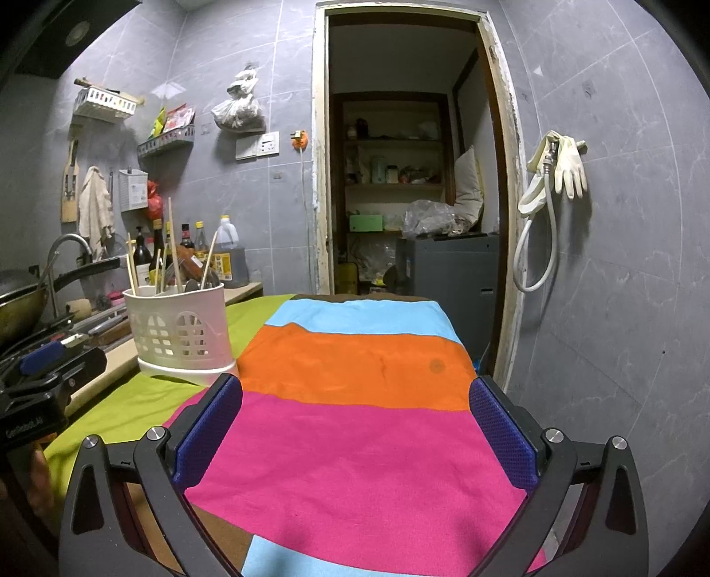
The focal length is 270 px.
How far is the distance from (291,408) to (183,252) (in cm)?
75.1

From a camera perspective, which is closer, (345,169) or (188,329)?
(188,329)

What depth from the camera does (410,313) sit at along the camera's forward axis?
0.540 meters

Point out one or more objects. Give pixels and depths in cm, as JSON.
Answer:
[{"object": "white utensil holder", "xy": [181, 329], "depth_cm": 29.6}]

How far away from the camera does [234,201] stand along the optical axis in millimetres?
891

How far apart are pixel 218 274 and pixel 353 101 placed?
6.417 ft

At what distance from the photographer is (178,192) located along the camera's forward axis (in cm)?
89.5

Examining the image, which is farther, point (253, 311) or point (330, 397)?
point (253, 311)

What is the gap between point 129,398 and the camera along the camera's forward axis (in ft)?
0.825

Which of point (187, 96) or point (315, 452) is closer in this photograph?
point (315, 452)

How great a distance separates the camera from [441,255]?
1230mm

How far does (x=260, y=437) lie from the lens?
228 millimetres

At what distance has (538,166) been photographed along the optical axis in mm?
661

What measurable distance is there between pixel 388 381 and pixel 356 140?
209.1 cm

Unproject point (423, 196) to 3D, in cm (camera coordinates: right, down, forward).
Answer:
(57.5, -80.7, 205.0)

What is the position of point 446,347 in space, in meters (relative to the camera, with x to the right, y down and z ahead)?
(0.145, 0.078, 0.399)

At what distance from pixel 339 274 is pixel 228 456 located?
1.731m

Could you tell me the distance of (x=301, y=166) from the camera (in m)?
0.849
